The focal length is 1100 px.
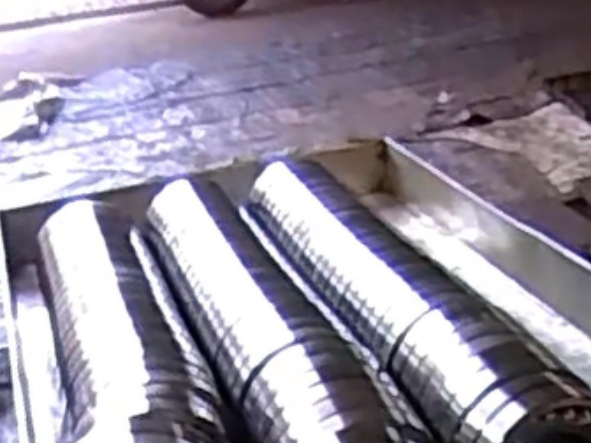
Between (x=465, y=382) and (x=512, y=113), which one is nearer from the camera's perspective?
(x=465, y=382)

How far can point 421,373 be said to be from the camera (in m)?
1.022

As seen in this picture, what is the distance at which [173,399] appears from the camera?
99.8 centimetres

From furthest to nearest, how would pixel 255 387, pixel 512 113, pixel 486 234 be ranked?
pixel 512 113 → pixel 486 234 → pixel 255 387

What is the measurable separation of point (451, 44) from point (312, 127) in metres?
0.525

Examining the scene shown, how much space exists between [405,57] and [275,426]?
200.9 cm

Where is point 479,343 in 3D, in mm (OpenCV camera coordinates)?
(169, 113, 1000)

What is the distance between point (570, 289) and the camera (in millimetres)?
1265

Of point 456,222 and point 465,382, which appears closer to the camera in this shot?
point 465,382

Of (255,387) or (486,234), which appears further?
(486,234)

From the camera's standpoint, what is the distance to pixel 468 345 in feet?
3.297

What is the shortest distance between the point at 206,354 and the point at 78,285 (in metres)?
0.260

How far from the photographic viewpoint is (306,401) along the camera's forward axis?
3.196ft

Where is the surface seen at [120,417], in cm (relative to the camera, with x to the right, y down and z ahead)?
(-16.0, 18.1, 103.2)

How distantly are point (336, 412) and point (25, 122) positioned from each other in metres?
2.071

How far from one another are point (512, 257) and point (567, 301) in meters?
0.135

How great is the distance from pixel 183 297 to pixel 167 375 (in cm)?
28.0

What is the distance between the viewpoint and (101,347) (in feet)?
3.834

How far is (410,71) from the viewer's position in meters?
2.783

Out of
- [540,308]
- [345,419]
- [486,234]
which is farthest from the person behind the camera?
[486,234]

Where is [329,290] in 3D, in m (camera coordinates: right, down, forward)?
(0.039, 0.079, 1.243)

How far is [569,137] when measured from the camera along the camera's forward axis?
2075mm

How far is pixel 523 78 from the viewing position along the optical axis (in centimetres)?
243.9
